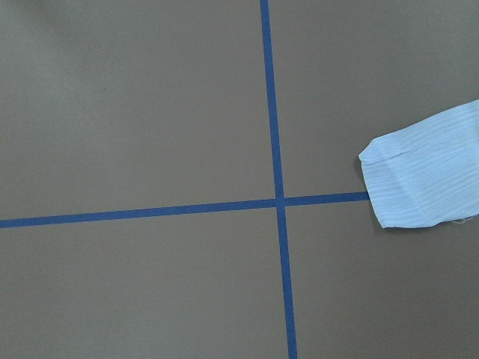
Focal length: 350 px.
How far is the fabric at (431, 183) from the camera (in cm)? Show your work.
Actual size ≈ 11.5 cm
Opposite edges: (417, 123), (441, 222)
Apparent size = √((441 - 417)² + (222 - 123)²) = 102 px
Distance from the camera = focal length × actual size / apparent size = 350 × 11.5 / 102 = 39.5 cm
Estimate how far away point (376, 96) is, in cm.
41.0
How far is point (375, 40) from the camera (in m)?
0.41
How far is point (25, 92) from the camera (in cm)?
45.2
